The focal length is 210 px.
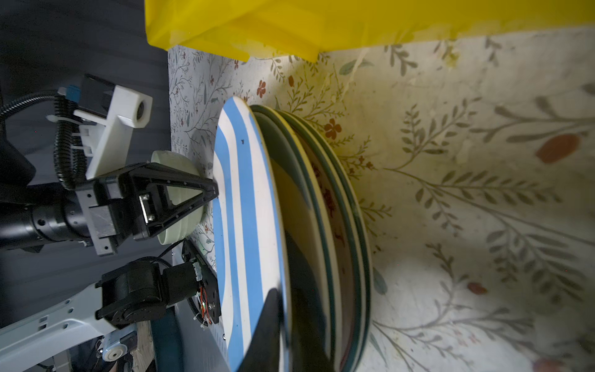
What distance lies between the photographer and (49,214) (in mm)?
188

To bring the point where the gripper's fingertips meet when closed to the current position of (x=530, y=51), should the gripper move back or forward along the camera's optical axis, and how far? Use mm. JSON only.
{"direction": "back", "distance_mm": 17}

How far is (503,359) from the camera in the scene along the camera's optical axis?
0.088m

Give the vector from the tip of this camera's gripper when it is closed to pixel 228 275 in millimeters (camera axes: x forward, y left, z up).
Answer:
(94, 51, -29)

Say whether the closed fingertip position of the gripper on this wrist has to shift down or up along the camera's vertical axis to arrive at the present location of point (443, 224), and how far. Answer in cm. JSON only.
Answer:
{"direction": "up", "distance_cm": 3.1}

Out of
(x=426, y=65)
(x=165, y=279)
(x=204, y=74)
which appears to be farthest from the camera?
(x=165, y=279)

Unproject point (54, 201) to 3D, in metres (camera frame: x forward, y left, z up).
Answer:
(0.191, 0.212, -0.017)

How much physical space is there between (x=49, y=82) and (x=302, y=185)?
0.664m

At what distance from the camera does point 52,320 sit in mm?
295

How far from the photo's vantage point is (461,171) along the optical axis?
0.312 ft

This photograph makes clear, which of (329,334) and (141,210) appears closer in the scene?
(329,334)

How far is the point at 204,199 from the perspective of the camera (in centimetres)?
22.9

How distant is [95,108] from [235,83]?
0.463 ft

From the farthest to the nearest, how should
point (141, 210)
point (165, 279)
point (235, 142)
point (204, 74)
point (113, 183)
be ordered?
point (165, 279), point (204, 74), point (141, 210), point (113, 183), point (235, 142)

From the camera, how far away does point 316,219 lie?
93 mm

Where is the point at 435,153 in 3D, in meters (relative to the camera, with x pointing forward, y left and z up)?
(0.102, -0.073, 0.013)

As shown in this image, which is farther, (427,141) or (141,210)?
(141,210)

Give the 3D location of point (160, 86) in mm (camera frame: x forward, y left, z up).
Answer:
(581, 350, 246)

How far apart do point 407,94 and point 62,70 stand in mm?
688

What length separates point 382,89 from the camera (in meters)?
0.120

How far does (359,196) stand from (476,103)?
7.1 cm

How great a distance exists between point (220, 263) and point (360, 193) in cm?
16.1

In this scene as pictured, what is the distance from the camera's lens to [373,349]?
136 millimetres

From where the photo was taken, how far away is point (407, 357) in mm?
119

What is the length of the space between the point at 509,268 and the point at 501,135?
0.051 meters

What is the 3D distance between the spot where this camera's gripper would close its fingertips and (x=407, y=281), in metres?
0.072
